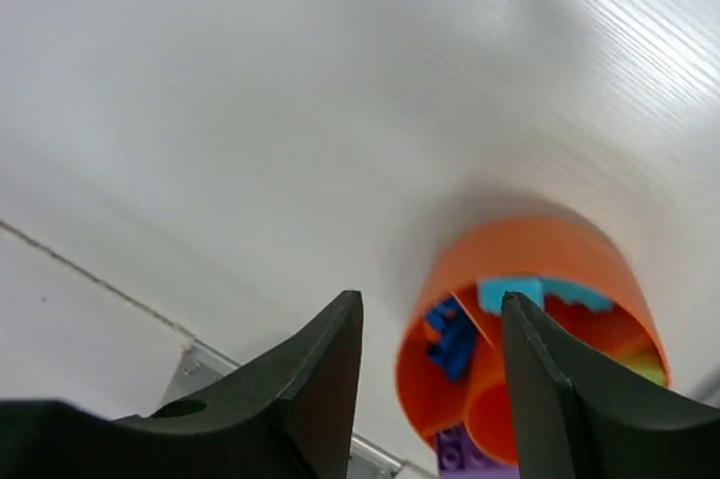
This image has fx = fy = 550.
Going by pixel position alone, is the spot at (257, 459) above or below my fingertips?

Below.

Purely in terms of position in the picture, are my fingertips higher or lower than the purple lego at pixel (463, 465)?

Higher.

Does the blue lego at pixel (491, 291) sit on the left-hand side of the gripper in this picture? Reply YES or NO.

NO.

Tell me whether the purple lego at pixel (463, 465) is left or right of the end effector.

Right.

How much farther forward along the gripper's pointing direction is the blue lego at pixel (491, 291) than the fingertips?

Approx. 77 millimetres.

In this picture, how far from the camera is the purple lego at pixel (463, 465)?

Approx. 310 millimetres.

